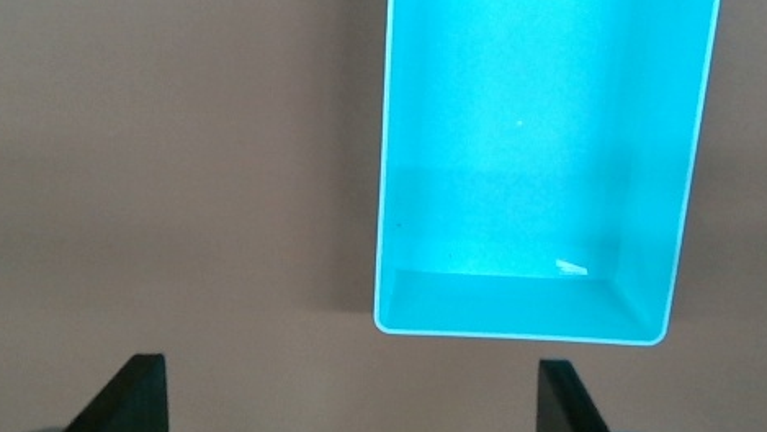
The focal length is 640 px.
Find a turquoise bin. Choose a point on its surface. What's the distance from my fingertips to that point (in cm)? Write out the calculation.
Where the fingertips would meet: at (357, 370), depth ≈ 16.4 cm
Turquoise bin: at (529, 326), depth ≈ 53.2 cm
Ahead = object depth − fingertip depth = 53.2 − 16.4 = 36.8 cm
Right of the fingertips ≈ 12.0 cm
Down from the fingertips ≈ 9.7 cm
Distance = √(ahead² + right² + down²) = √(36.8² + 12.0² + 9.7²) = 39.9 cm
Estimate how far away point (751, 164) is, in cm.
57.8
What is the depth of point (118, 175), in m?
0.589
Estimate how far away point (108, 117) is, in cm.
57.6
